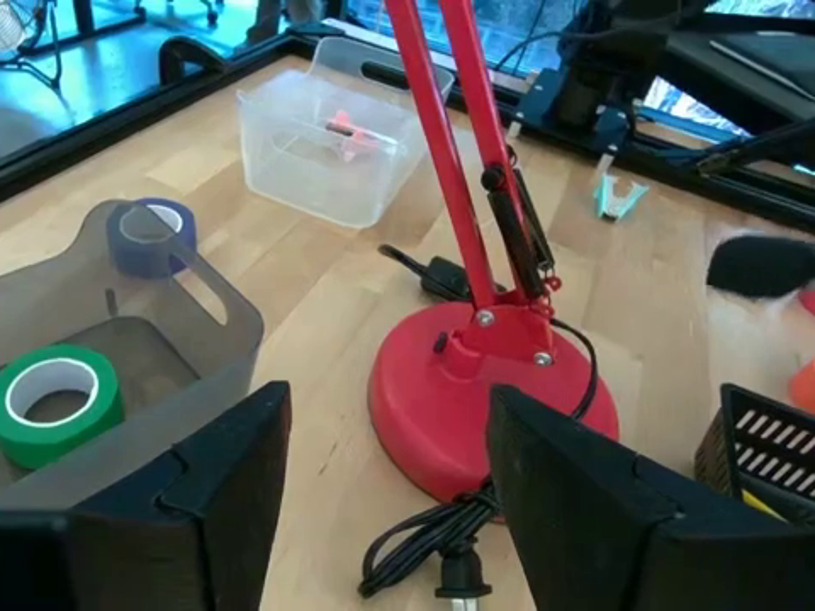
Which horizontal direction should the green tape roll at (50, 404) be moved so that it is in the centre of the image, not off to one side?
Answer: right
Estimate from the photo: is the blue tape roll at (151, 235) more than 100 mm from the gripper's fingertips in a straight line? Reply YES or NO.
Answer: YES
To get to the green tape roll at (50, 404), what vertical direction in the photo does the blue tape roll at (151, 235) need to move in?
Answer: down
